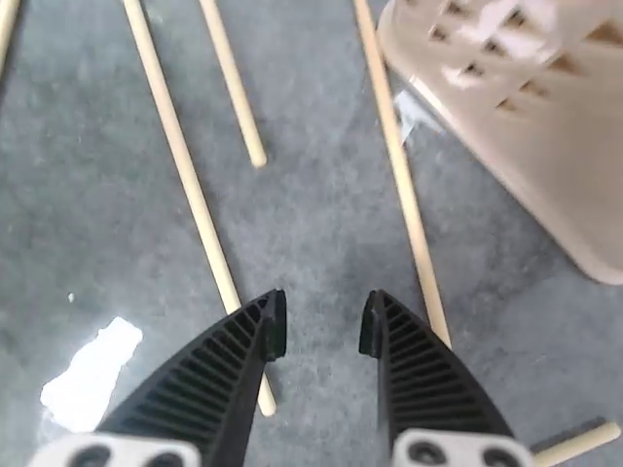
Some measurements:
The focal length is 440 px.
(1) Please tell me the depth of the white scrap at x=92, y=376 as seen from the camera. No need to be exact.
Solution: Approx. 17 centimetres
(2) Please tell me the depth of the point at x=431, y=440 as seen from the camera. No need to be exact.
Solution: Approx. 7 centimetres
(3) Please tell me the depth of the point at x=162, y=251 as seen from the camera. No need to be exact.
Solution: Approx. 17 centimetres
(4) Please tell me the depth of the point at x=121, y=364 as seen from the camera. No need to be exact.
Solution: Approx. 17 centimetres
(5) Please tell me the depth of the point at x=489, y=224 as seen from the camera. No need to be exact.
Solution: Approx. 18 centimetres
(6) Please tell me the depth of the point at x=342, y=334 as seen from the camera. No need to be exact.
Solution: Approx. 17 centimetres
